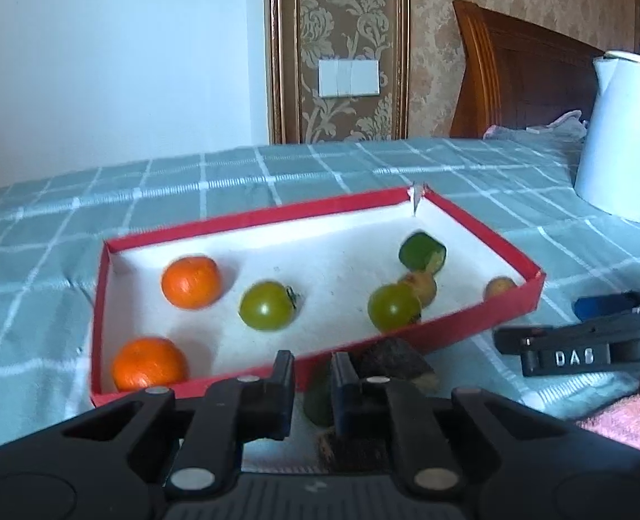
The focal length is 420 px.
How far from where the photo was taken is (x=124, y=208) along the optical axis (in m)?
0.474

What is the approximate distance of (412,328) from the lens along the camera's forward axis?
236 mm

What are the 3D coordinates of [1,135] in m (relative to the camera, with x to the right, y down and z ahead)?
(-0.684, -0.267, 0.670)

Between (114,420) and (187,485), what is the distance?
33 millimetres

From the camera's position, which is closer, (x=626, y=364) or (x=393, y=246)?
(x=626, y=364)

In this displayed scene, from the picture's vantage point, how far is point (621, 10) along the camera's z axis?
5.344 ft

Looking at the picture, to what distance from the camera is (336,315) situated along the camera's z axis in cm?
29.7

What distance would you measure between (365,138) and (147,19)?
61.0 cm

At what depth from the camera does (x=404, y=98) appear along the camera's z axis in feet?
3.449

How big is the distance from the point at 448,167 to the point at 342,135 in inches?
17.65

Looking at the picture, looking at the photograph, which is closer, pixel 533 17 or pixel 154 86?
pixel 154 86

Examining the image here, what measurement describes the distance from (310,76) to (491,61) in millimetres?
606

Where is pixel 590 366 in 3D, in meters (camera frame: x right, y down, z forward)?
(0.129, 0.051, 0.163)

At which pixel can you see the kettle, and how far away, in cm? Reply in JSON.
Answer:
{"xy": [633, 134], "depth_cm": 43.1}

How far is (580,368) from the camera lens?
0.552 feet

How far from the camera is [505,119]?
1.157m

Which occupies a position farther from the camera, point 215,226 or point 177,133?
point 177,133

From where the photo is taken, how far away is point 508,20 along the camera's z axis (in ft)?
3.745
